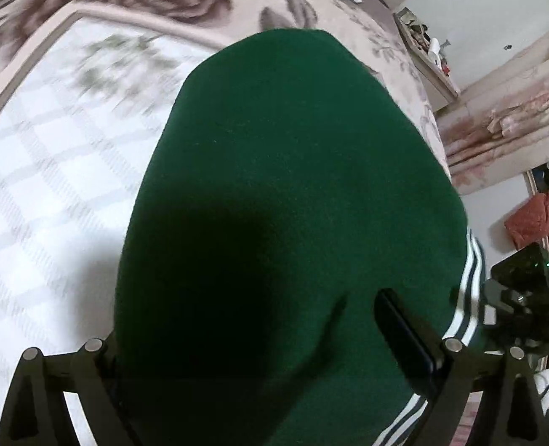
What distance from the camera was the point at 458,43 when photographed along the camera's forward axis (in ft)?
3.095

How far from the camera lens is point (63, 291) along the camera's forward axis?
142 mm

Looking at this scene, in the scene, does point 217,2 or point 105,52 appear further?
point 217,2

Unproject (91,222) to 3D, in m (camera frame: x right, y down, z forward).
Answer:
(-0.147, 0.001, 0.169)

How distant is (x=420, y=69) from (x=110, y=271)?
1.333 m

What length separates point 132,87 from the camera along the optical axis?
0.208 m

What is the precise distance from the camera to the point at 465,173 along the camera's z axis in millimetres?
1007

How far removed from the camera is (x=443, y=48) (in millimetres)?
1010

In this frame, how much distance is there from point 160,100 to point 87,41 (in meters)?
0.141

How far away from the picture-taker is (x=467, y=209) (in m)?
1.092

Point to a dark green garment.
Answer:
(291, 204)

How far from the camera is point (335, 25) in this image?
1.554 ft

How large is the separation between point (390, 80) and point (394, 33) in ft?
1.469

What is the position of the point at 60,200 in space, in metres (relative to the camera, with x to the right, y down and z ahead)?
(-0.173, -0.017, 0.156)

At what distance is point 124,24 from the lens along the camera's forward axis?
0.709ft

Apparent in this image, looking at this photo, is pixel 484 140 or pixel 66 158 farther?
pixel 484 140

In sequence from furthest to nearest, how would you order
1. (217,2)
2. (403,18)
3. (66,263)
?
(403,18) > (217,2) > (66,263)

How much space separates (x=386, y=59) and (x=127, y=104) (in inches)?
25.87

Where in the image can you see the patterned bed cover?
(38, 166)
